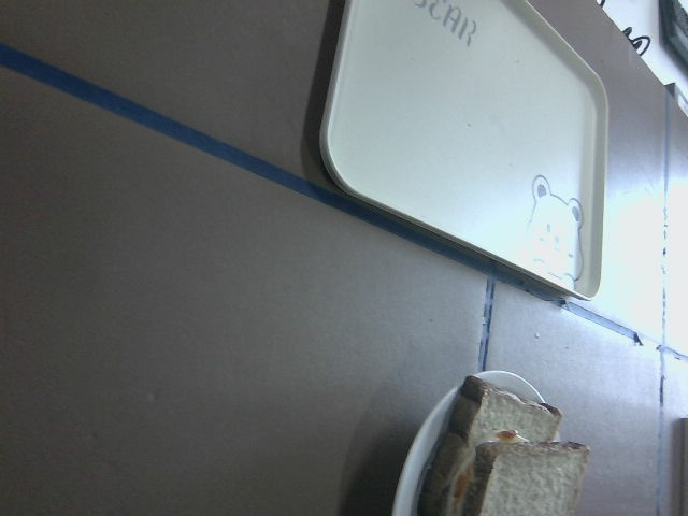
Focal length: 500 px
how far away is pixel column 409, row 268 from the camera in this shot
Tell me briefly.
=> Estimated at 362 millimeters.
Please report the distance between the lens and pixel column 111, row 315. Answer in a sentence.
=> Its depth is about 233 millimeters.
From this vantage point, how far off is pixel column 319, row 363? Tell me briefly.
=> Roughly 304 millimeters from the viewpoint.
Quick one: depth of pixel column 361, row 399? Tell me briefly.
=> Close to 322 millimeters.
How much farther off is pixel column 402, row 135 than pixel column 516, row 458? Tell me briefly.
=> Roughly 64 millimeters.
